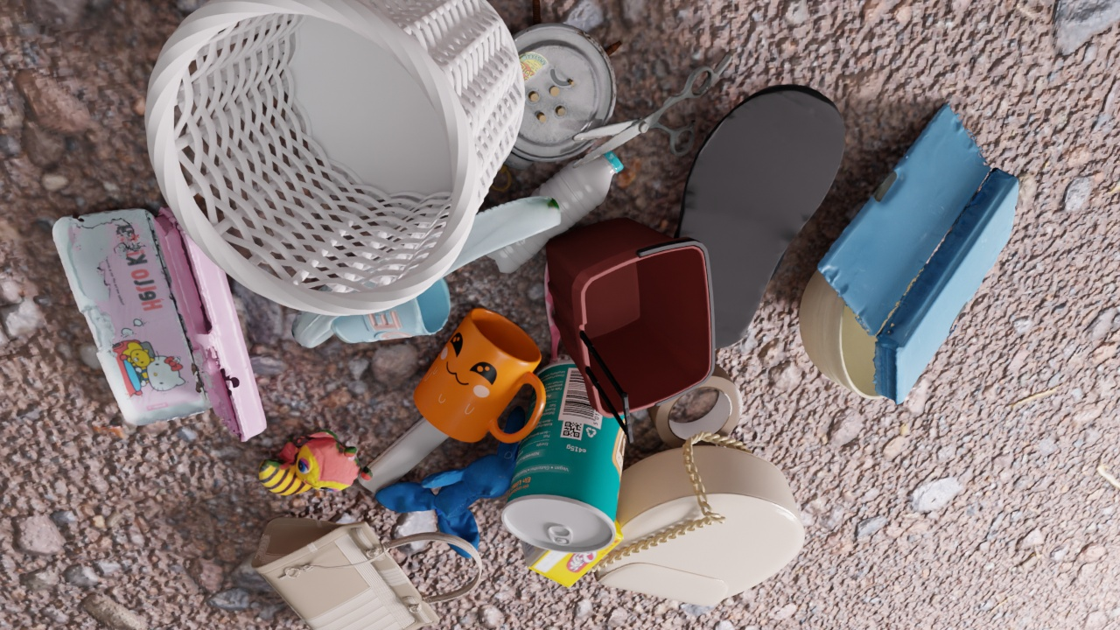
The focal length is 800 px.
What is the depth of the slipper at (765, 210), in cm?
70.4
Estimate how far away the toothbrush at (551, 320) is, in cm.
75.3
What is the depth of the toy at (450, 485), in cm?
79.7
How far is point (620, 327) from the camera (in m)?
0.595
